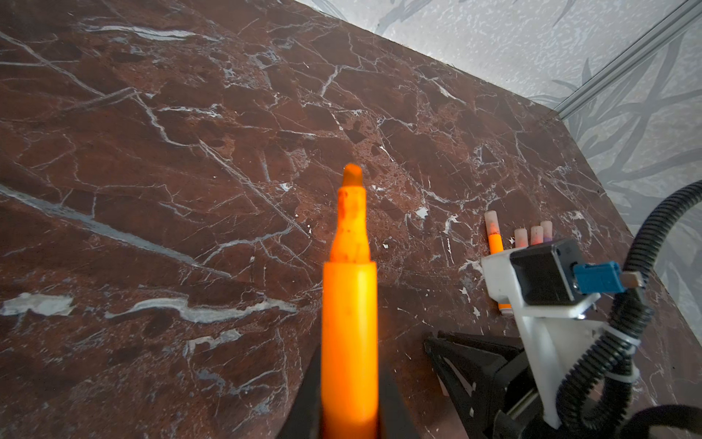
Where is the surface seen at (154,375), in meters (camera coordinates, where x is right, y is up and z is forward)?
(-0.128, -0.096, 0.161)

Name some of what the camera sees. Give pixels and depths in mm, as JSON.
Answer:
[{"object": "orange pen", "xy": [349, 323], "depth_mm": 63}]

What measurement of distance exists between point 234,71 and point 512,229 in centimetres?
43.6

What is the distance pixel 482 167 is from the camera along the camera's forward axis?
419 mm

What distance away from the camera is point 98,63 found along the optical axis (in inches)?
9.46

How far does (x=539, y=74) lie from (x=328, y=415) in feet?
2.82

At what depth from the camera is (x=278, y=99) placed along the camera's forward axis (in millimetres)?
309

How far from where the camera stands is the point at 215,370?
0.17 meters

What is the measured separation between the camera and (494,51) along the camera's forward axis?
22.71 inches

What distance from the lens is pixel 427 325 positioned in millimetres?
252

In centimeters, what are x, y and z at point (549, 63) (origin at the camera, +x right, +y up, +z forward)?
(50.0, 36.2, 61.6)

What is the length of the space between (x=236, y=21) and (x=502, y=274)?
428 mm

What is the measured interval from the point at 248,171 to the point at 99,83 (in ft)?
0.50

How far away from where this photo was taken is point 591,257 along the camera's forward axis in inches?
16.82

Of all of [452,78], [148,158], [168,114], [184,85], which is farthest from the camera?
[452,78]

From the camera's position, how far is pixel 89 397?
0.15 m

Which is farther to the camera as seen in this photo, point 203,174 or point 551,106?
point 551,106

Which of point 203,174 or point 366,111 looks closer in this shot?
point 203,174
